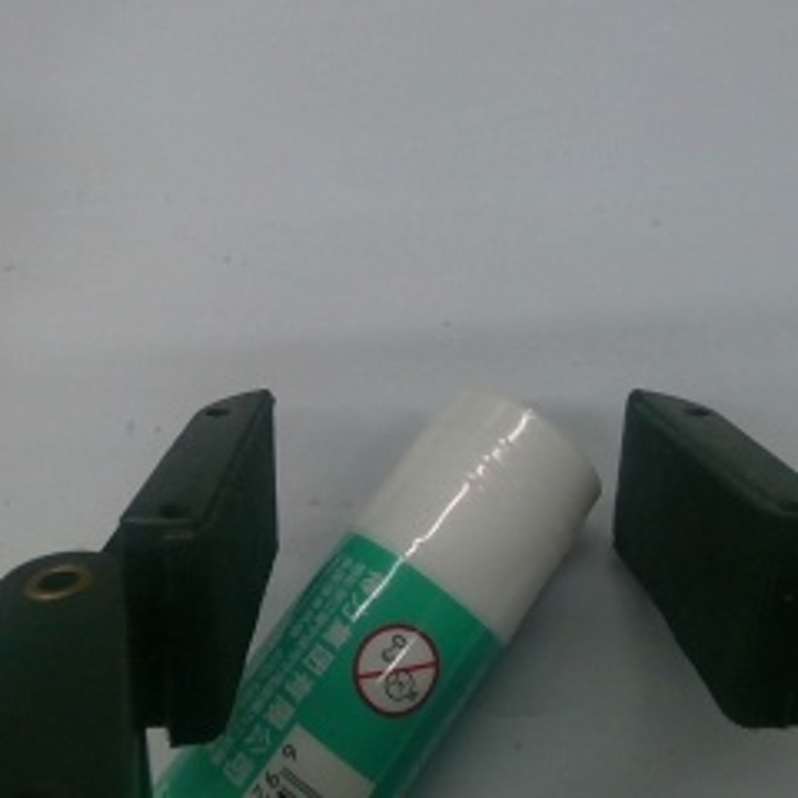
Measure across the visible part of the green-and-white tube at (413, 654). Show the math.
Actual size ≈ 2.3 cm
Endpoints: (315, 580), (469, 696)
Size in the image = √((469 - 315)² + (696 - 580)²) = 193 px
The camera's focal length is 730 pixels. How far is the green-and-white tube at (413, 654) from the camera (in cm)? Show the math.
Distance from the camera = focal length × actual size / size in the image = 730 × 2.3 / 193 = 8.7 cm
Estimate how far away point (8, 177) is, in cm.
16.8
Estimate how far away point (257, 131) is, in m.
0.165
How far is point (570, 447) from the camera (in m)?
0.096
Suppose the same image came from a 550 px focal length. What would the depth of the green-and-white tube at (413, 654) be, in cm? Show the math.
Distance from the camera = focal length × actual size / size in the image = 550 × 2.3 / 193 = 6.6 cm
